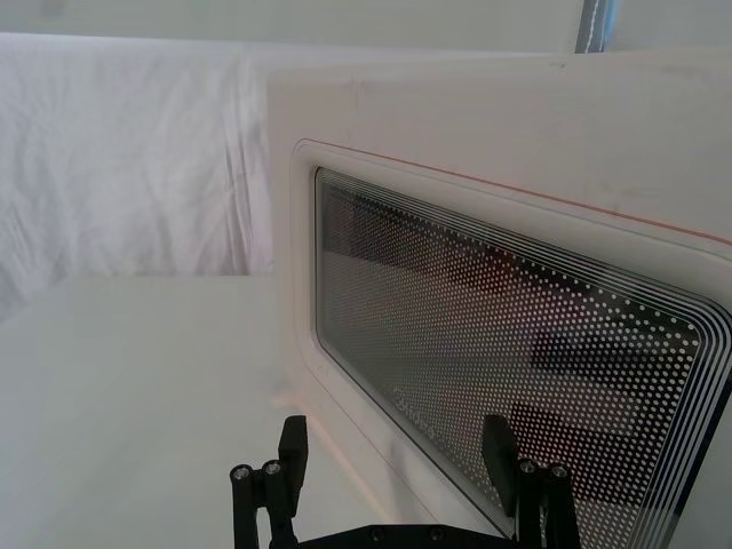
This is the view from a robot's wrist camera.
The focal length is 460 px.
the point at column 360, row 349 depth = 276 mm
range offset the point at column 398, row 228 behind the point at column 455, row 96 = 53 mm
which nearer the point at column 114, row 239 or the point at column 169, row 487 = the point at column 169, row 487
the point at column 48, row 454 depth from viewpoint = 325 mm
lens-to-point at column 541, row 349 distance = 172 mm
point-to-point distance the point at column 455, row 96–the point at column 114, row 239 = 639 mm
distance the point at column 360, row 349 to the point at column 48, row 454 = 247 mm
